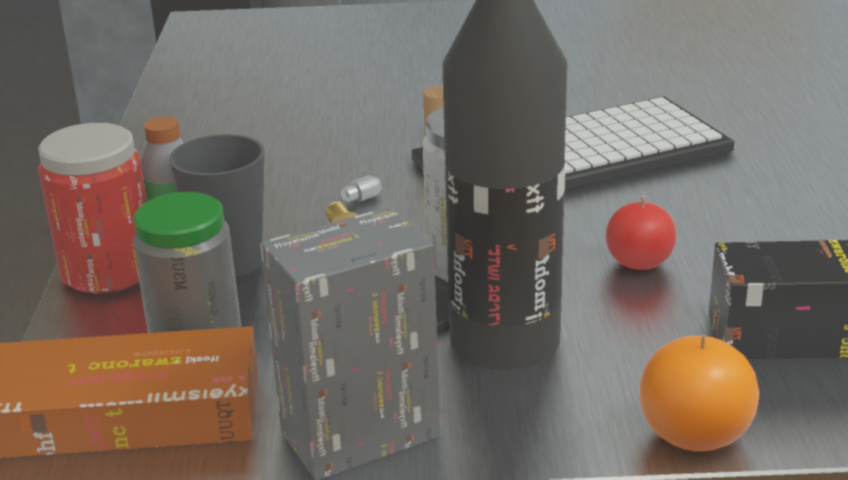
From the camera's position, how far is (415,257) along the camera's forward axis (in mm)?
818

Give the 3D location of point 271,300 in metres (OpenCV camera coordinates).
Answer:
(-0.102, 0.040, 0.842)

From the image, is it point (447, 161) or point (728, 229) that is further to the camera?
point (728, 229)

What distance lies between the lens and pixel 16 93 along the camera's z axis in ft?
11.886

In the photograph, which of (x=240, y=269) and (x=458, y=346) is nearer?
(x=458, y=346)

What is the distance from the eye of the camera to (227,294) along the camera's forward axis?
38.70 inches

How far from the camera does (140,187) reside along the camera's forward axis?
3.501 feet

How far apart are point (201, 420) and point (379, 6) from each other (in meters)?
0.946

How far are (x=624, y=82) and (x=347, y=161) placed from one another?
0.363 metres

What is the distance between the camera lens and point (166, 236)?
0.938 metres

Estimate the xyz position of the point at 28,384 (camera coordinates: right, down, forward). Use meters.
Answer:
(-0.282, 0.103, 0.900)

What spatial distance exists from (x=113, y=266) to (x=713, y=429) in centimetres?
52.0

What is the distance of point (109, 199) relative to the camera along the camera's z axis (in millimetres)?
1040

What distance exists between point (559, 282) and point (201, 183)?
0.308m

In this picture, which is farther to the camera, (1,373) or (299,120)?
(299,120)

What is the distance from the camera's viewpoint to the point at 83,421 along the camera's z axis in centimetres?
88.1

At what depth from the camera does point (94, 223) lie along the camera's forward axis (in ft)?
3.427
